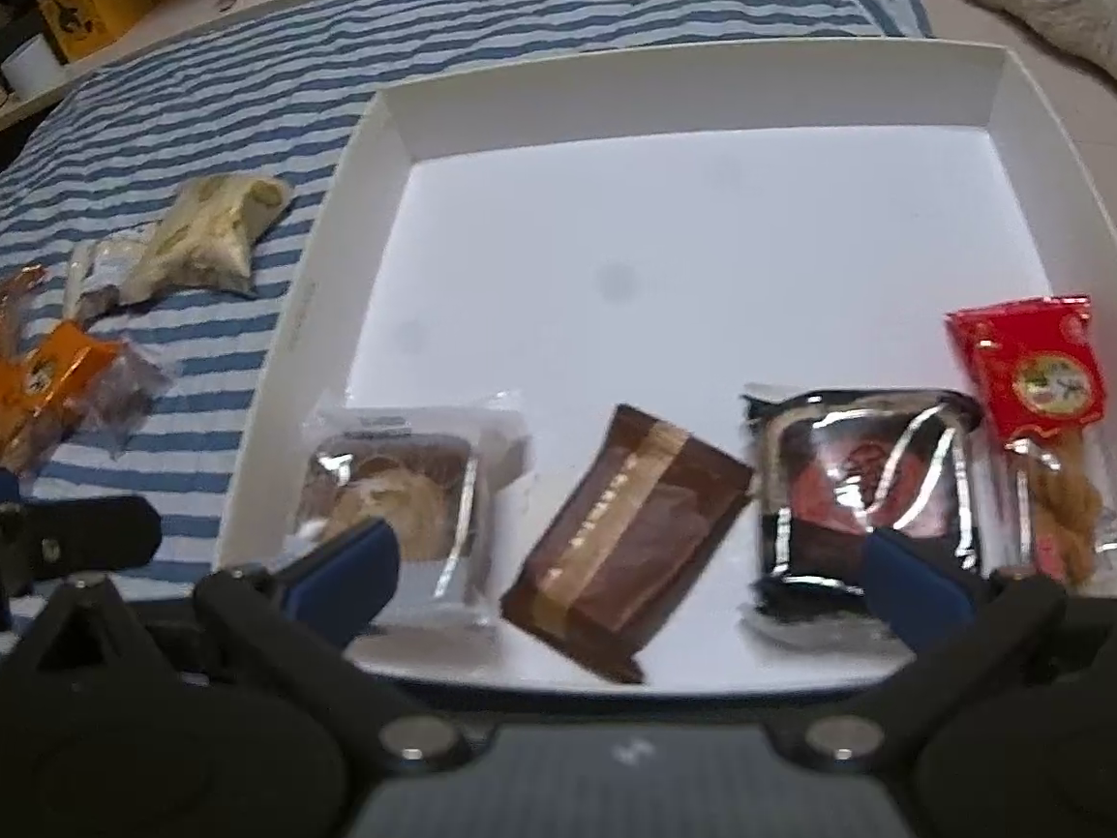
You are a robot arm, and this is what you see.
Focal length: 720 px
1. Which way would you flick the black-wrapped pastry, left or right from the camera's view, to widen its gap to the red-topped twist snack?
a: left
b: right
a
2. Should a gripper that must stay clear of the black-wrapped pastry avoid moving right from the red-topped twist snack, as seen by the camera?
a: no
b: yes
a
3. If this photo were cropped to just its left half, would most of the pale yellow bag near x=216, y=229 survive the crop?
a: no
b: yes
b
